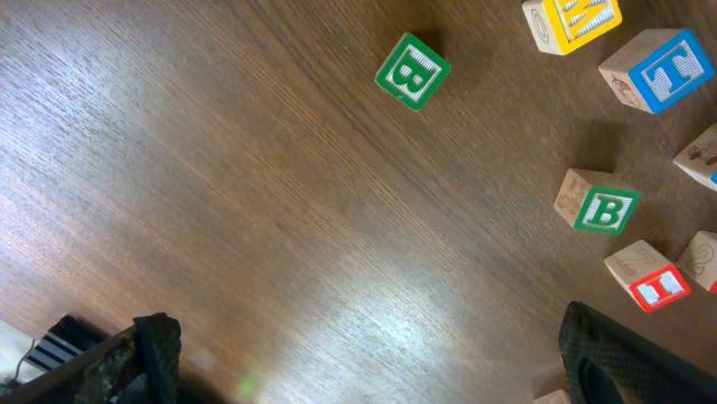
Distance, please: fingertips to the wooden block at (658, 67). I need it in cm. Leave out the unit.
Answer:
20.2
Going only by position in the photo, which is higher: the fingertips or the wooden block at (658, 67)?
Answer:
the wooden block at (658, 67)
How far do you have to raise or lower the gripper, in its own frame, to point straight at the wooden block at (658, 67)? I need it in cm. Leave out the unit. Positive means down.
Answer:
-5.3
